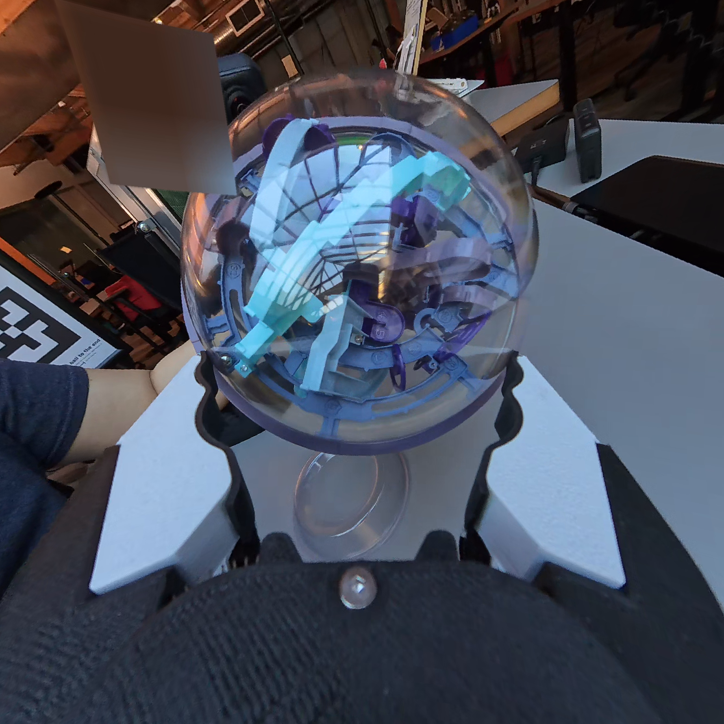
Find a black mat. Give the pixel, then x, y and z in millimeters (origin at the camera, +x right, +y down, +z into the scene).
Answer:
(660, 206), at (301, -157, 320)

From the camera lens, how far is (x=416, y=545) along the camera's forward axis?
216 mm

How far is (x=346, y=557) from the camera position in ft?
0.76

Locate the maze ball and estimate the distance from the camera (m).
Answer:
(357,254), 0.109 m

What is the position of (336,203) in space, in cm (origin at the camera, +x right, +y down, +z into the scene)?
(-0.9, -5.3, 10.7)

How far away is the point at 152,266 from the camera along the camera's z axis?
1.25 meters

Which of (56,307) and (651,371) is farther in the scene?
(56,307)

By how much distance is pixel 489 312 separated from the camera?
4.59 inches

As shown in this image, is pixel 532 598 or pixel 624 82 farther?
pixel 624 82

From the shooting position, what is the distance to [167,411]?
0.09 m

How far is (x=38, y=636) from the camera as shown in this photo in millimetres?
48

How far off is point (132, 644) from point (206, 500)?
0.084 feet

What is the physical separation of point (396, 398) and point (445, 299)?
41 mm

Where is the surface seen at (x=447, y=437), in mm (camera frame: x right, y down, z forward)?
(70, 62, 260)

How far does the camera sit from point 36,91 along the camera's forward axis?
3.75m

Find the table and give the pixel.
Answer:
[619, 357]

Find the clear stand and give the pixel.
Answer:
(349, 508)

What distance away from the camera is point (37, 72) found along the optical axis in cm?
365.4

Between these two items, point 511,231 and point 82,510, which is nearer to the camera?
point 82,510

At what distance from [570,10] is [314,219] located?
3.02 m

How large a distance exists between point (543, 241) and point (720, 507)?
0.30 meters
